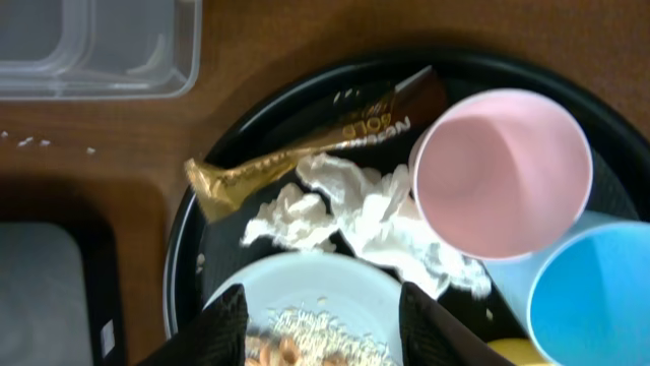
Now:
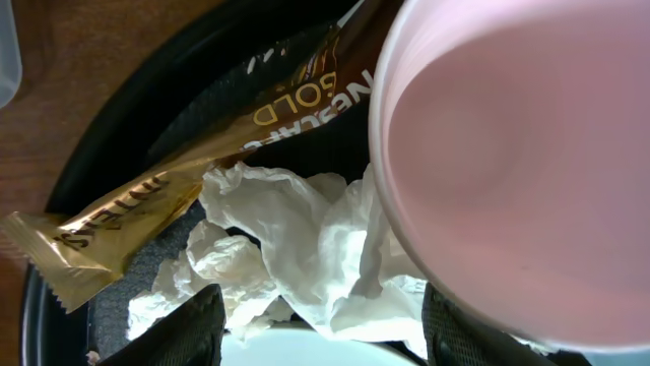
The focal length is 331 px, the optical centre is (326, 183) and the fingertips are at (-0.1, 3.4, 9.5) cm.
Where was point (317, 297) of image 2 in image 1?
[358, 232]
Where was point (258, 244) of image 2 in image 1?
[326, 200]
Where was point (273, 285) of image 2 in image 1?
[335, 222]
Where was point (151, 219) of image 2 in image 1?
[264, 177]
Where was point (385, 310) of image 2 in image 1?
[395, 247]
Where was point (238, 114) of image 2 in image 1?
[332, 126]
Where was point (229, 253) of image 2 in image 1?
[309, 203]
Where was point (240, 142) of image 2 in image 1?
[333, 143]
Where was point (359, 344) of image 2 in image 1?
[370, 268]
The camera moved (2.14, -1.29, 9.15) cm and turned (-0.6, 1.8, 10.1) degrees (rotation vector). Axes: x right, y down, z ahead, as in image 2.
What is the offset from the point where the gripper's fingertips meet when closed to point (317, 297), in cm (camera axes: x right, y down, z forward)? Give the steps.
Same point in image 1: (358, 232)
Lens distortion: small
Without the rotation = (358, 232) rotated by (0.6, -1.8, -10.1) degrees = (355, 223)
Shift in y = 223 − 297 = -74 px
Pixels from centre = 223 − 183 = 40 px
Depth = (focal length × move down − pixels from centre × move ahead) / shift = (331 × (-1.29) − 40 × 9.15) / (-74) = (-426.99 − 366) / (-74) = -792.99 / (-74) = 10.7 cm
Right of the camera = (x − centre x) × depth / focal length = (317 − 326) × 10.7 / 331 = -0.3 cm
Down from the camera = (y − centre y) × depth / focal length = (297 − 183) × 10.7 / 331 = 3.7 cm
Offset = (right, down, depth) − fingertips = (-0.3, 3.7, 10.7) − (-0.1, 3.4, 9.5) = (-0.2, 0.3, 1.2) cm
Between the fingers? maybe
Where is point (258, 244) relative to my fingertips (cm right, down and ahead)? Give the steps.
Same point in image 1: (326, 200)
Lens distortion: small
Without the rotation = (326, 200) rotated by (0.6, -1.8, -10.1) degrees = (318, 197)
Shift in x = 318 − 258 = 60 px
Pixels from centre = 318 − 326 = -8 px
Depth = (focal length × move right − pixels from centre × move ahead) / shift = (331 × 2.14 − (-8) × 9.15) / 60 = (708.34 − (-73.2)) / 60 = 781.54 / 60 = 13.0 cm
Right of the camera = (x − centre x) × depth / focal length = (258 − 326) × 13.0 / 331 = -2.7 cm
Down from the camera = (y − centre y) × depth / focal length = (244 − 183) × 13.0 / 331 = 2.4 cm
Offset = (right, down, depth) − fingertips = (-2.7, 2.4, 13.0) − (-0.1, 3.4, 9.5) = (-2.6, -1.0, 3.5) cm
Between the fingers? no
